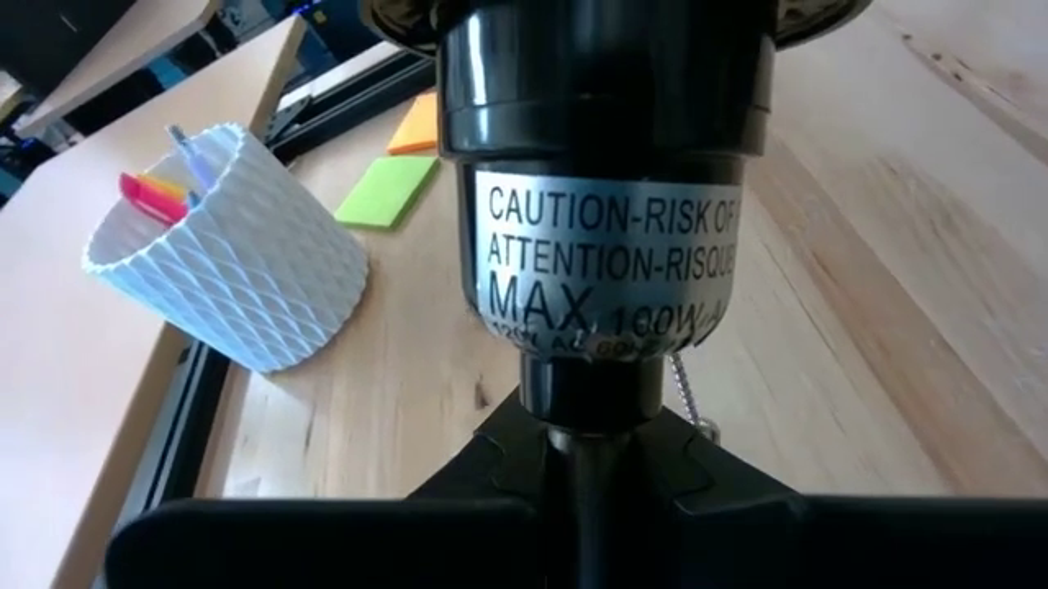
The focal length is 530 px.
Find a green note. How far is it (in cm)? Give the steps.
Position in the image: (380, 198)
Endpoints: (359, 225), (414, 155)
Size in the image = sqrt((414 - 359)^2 + (225 - 155)^2) = 89 px
Real size: about 7.7 cm
Depth = focal length * real size / size in the image = 530 * 7.7 / 89 = 45.9 cm
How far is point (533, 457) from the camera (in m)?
0.067
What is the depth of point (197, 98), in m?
0.966
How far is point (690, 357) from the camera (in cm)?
24.7
